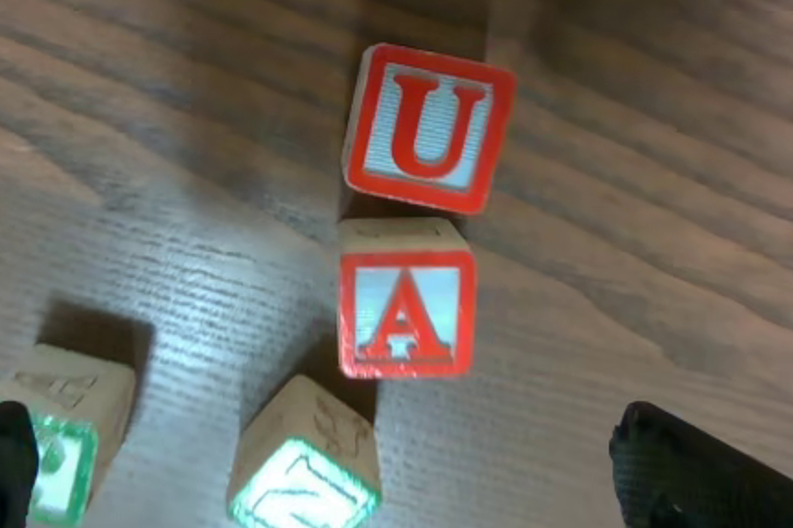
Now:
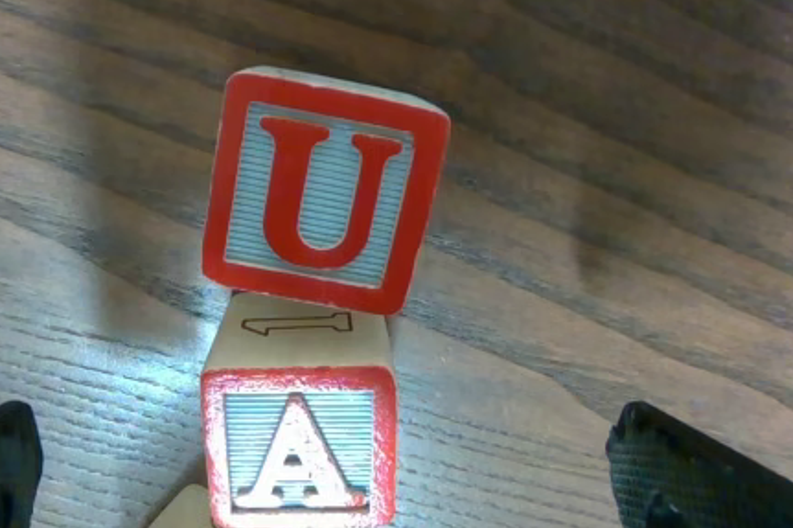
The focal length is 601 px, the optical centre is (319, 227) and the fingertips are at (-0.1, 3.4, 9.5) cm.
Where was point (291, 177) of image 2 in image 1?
[411, 114]
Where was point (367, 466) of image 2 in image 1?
[452, 327]
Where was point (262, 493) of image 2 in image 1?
[377, 348]
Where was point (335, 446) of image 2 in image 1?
[430, 311]
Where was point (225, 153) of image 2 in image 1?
[368, 97]
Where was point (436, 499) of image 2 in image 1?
[488, 390]
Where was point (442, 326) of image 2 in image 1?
[496, 247]
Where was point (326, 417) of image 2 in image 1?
[425, 288]
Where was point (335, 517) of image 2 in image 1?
[428, 367]
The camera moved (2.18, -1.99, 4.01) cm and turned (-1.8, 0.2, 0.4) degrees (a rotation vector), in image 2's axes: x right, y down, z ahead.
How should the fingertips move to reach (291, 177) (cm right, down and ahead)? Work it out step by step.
In image 1: (411, 114)
Lens distortion: small
Corrected for the turn = (411, 114) rotated by (1.8, -0.2, -0.4) degrees = (409, 94)
Shift in x = 409 - 291 = 118 px
Pixels from centre = 409 - 319 = 90 px
Depth = (focal length · move right - pixels from centre · move ahead) / shift = (601 · 2.18 - 90 · 4.01) / 118 = (1310.18 - 360.9) / 118 = 949.28 / 118 = 8.0 cm
Right of the camera = (x - centre x) · depth / focal length = (291 - 319) · 8.0 / 601 = -0.4 cm
Down from the camera = (y - centre y) · depth / focal length = (177 - 227) · 8.0 / 601 = -0.7 cm
From the fingertips = (right, down, depth) - fingertips = (-0.4, -0.7, 8.0) - (-0.1, 3.4, 9.5) = (-0.3, -4.1, -1.5) cm
Between the fingers? no
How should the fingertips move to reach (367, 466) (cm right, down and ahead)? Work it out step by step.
In image 1: (452, 327)
Lens distortion: small
Corrected for the turn = (452, 327) rotated by (1.8, -0.2, -0.4) degrees = (450, 307)
Shift in y = 307 - 466 = -159 px
Pixels from centre = 307 - 227 = 80 px
Depth = (focal length · move down - pixels from centre · move ahead) / shift = (601 · (-1.99) - 80 · 4.01) / (-159) = (-1195.99 - 320.8) / (-159) = -1516.79 / (-159) = 9.5 cm
Right of the camera = (x - centre x) · depth / focal length = (367 - 319) · 9.5 / 601 = 0.8 cm
Down from the camera = (y - centre y) · depth / focal length = (466 - 227) · 9.5 / 601 = 3.8 cm
From the fingertips = (right, down, depth) - fingertips = (0.8, 3.8, 9.5) - (-0.1, 3.4, 9.5) = (0.9, 0.4, 0.0) cm
Between the fingers? yes
